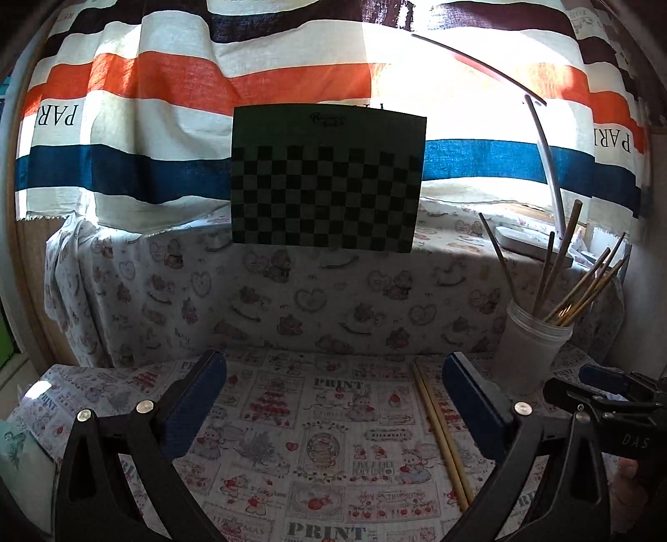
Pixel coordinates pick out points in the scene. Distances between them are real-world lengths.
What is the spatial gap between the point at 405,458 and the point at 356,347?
0.16 meters

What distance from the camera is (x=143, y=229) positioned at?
25.1cm

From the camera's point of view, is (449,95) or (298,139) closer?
(298,139)

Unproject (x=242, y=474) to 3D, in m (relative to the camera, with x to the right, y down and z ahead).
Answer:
(-0.071, 0.156, 0.151)

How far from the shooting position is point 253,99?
9.47 inches

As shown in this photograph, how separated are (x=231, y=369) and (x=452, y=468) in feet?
0.83

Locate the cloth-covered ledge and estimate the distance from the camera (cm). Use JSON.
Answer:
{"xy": [291, 288], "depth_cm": 27.5}

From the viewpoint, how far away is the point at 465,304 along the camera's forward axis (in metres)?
0.29

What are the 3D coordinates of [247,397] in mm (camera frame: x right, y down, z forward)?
(-86, 122, 233)

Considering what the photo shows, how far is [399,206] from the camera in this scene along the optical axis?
0.22 meters

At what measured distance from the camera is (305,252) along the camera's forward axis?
10.19 inches

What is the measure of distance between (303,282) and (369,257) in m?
0.07

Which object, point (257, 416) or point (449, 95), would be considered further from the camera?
point (449, 95)

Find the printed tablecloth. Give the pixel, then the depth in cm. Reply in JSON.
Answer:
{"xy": [317, 459], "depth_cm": 17.5}

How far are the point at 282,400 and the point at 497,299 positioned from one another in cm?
28.8

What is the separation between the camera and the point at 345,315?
29.0cm

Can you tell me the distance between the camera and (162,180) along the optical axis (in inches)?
9.82

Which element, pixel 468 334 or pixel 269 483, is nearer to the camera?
pixel 269 483

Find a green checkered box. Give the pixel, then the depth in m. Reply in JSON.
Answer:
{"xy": [327, 179], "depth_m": 0.210}

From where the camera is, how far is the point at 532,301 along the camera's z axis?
27.8 centimetres

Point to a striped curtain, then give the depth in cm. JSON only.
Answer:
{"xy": [166, 96], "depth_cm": 19.2}
